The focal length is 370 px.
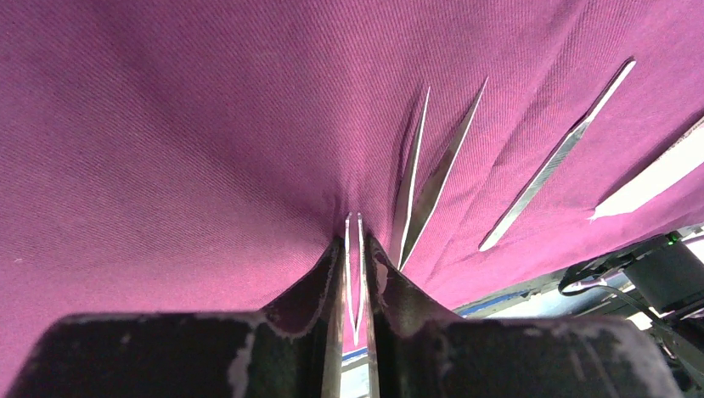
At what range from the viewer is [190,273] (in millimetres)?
124

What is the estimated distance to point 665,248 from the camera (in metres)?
0.36

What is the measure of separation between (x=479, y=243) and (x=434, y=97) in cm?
12.9

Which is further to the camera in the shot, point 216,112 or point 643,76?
point 643,76

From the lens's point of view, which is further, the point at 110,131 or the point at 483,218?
the point at 483,218

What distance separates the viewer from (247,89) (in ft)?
0.25

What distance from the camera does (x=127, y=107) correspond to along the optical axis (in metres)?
0.07

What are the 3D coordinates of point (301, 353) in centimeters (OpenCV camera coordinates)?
(-0.6, 1.8, 4.3)

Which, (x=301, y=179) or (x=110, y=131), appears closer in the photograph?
(x=110, y=131)

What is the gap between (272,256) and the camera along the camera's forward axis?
13.4 centimetres

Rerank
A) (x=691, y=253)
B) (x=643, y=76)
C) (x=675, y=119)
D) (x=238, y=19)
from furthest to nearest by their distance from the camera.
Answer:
(x=691, y=253) → (x=675, y=119) → (x=643, y=76) → (x=238, y=19)

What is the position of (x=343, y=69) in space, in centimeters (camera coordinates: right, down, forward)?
(-0.2, -2.8, 8.0)

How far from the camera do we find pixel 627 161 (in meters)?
0.19

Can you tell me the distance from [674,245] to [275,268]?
1.374 feet

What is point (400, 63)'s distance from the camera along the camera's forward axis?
84 mm

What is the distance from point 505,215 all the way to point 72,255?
0.572 feet

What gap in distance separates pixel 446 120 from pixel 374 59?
3.5 cm

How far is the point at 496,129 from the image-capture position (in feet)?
0.39

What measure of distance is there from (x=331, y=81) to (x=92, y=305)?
0.11m

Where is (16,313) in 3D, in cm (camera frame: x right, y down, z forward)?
(-9.8, 3.4, 10.9)

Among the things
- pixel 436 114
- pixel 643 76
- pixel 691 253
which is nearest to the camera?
pixel 436 114

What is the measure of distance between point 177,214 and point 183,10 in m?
0.06

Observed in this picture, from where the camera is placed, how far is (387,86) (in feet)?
0.29
